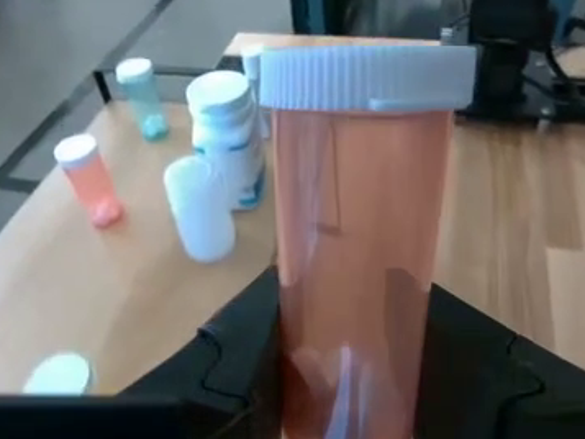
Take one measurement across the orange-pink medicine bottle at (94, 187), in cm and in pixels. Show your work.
Physical span: about 6.4 cm
Edge pixels: (69, 136), (112, 223)
Apparent span = sqrt((112 - 69)^2 + (223 - 136)^2) = 97 px
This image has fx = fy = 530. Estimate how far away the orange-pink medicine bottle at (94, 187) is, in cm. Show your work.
Distance from the camera = focal length * physical span / apparent span = 530 * 6.4 / 97 = 35.0 cm
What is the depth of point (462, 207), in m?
0.55
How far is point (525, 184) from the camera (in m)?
0.56
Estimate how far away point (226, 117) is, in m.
0.32
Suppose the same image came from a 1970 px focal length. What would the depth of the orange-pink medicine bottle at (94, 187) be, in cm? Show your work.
Distance from the camera = focal length * physical span / apparent span = 1970 * 6.4 / 97 = 130.0 cm
